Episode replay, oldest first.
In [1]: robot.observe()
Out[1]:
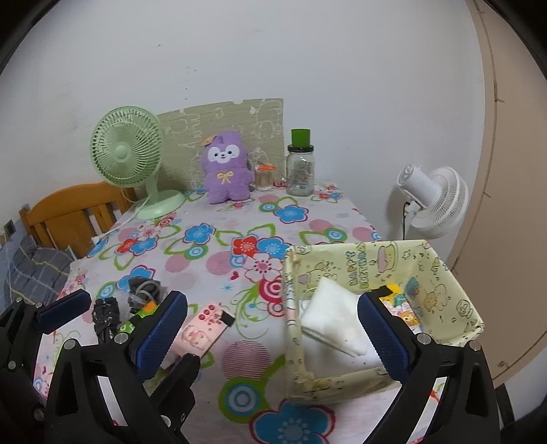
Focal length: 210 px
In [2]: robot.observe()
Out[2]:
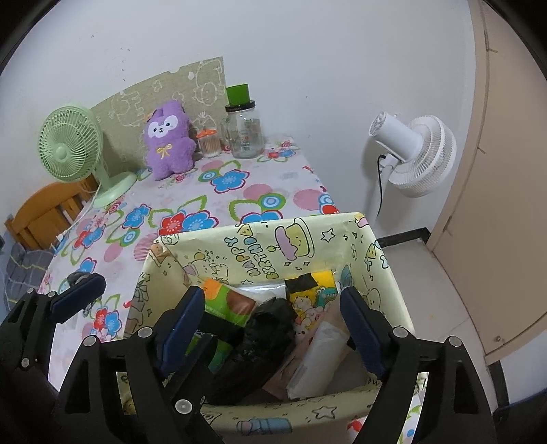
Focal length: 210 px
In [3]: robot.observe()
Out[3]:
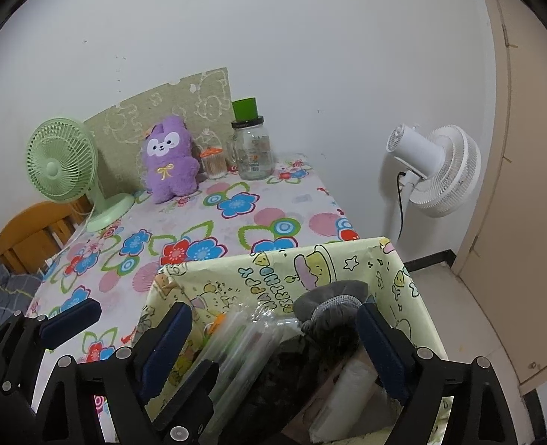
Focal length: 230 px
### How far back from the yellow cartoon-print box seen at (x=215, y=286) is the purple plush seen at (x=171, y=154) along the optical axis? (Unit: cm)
31.1 centimeters

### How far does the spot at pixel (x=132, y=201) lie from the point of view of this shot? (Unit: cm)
56.3 centimeters

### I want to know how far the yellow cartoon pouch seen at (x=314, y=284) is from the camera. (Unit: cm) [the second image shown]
20.3 centimeters

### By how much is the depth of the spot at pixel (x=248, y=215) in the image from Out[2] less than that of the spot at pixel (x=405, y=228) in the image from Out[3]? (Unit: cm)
55.2 centimeters

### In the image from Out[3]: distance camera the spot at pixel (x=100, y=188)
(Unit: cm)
51.8 centimeters

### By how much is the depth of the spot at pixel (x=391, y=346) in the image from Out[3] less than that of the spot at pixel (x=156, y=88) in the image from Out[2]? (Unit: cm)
36.4 centimeters

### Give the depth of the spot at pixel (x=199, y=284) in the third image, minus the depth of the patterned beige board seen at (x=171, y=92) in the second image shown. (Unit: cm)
-27.3 centimeters

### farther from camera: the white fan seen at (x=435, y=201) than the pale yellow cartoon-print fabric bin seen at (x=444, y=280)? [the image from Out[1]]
yes

